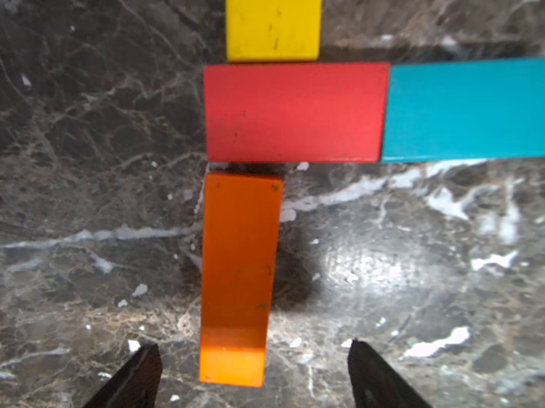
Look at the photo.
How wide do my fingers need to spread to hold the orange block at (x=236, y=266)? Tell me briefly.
2.9cm wide.
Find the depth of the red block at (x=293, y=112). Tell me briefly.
Depth: 8.3cm.
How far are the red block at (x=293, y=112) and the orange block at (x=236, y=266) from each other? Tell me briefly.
approx 5.7cm
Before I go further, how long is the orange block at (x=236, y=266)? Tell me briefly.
close to 8.9cm
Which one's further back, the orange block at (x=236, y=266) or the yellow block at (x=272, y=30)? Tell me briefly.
Farther: the orange block
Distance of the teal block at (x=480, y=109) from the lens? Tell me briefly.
Around 8.0cm.
